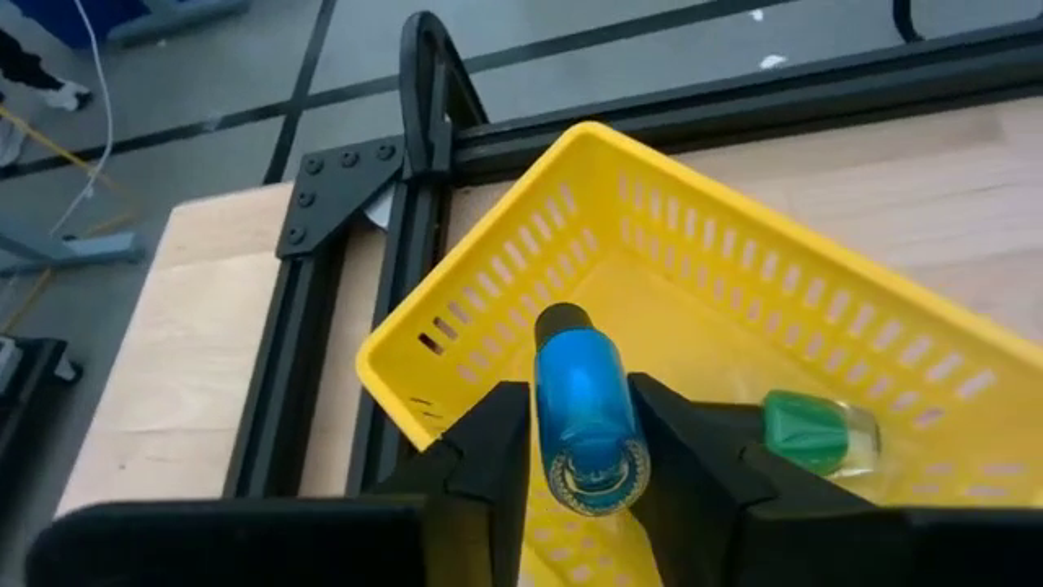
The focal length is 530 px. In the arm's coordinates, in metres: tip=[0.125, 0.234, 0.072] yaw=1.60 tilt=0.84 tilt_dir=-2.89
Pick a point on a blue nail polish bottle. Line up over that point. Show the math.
Blue nail polish bottle: at (584, 413)
Where the gripper would land: (574, 391)
Error right in the image ≈ 0.005 m
Error up in the image ≈ -0.010 m
Image right, in the arm's axes = (cos(yaw), sin(yaw)) = (cos(1.60), sin(1.60)) = (-0.029, 1.000)
Image up, in the arm's axes = (-sin(yaw), cos(yaw)) = (-1.000, -0.029)
Move = error right × image right + error up × image up = 0.005 × (-0.029, 1.000) + (-0.010) × (-1.000, -0.029) = (0.010, 0.005) m
New position = tip + move = (0.125, 0.234) + (0.010, 0.005) = (0.135, 0.239) m
Length of the move = √(0.010² + 0.005²) = 0.011 m
Lined up already (within 0.02 m)? 0.011 < 0.02, so yes
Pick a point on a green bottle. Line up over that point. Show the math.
Green bottle: at (822, 436)
Where the gripper would land: (574, 391)
Error right in the image ≈ 0.063 m
Error up in the image ≈ 0.002 m
Image right, in the arm's axes = (cos(yaw), sin(yaw)) = (cos(1.60), sin(1.60)) = (-0.029, 1.000)
Image up, in the arm's axes = (-sin(yaw), cos(yaw)) = (-1.000, -0.029)
Move = error right × image right + error up × image up = 0.063 × (-0.029, 1.000) + 0.002 × (-1.000, -0.029) = (-0.004, 0.063) m
New position = tip + move = (0.125, 0.234) + (-0.004, 0.063) = (0.121, 0.297) m
Length of the move = √((-0.004)² + 0.063²) = 0.063 m
Lined up already (within 0.02 m)? 0.063 ≥ 0.02, so no
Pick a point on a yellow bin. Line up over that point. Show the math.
Yellow bin: at (473, 310)
Where the gripper would land: (574, 391)
Error right in the image ≈ -0.044 m
Error up in the image ≈ 0.049 m
Image right, in the arm's axes = (cos(yaw), sin(yaw)) = (cos(1.60), sin(1.60)) = (-0.029, 1.000)
Image up, in the arm's axes = (-sin(yaw), cos(yaw)) = (-1.000, -0.029)
Move = error right × image right + error up × image up = -0.044 × (-0.029, 1.000) + 0.049 × (-1.000, -0.029) = (-0.048, -0.045) m
New position = tip + move = (0.125, 0.234) + (-0.048, -0.045) = (0.077, 0.189) m
Length of the move = √((-0.048)² + (-0.045)²) = 0.066 m
Lined up already (within 0.02 m)? 0.066 ≥ 0.02, so no
